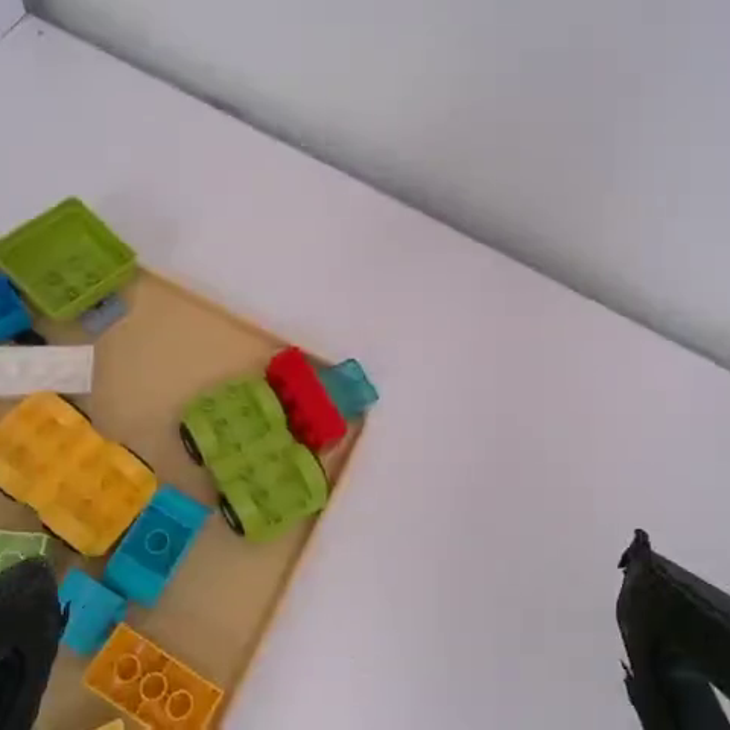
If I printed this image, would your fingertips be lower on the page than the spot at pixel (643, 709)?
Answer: no
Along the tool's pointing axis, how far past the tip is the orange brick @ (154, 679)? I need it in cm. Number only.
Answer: 13.2
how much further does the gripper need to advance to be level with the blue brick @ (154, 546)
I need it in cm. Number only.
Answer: 18.1
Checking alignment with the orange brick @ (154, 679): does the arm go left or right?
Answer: left
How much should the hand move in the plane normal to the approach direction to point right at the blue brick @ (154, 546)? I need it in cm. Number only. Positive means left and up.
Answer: [10.2, -15.8]
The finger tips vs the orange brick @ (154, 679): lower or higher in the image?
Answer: higher
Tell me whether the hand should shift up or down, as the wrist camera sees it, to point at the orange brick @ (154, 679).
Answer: down
